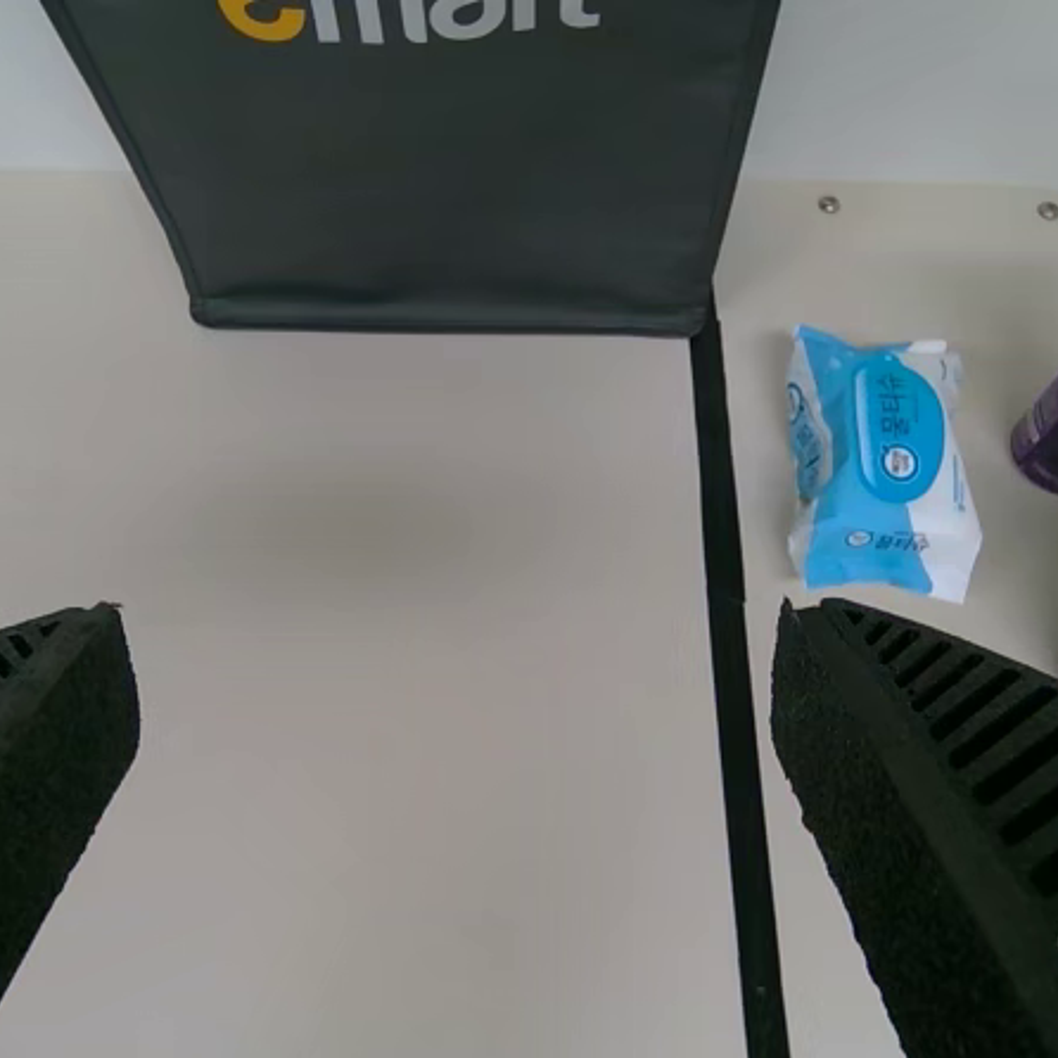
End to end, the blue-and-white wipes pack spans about 120 millimetres.
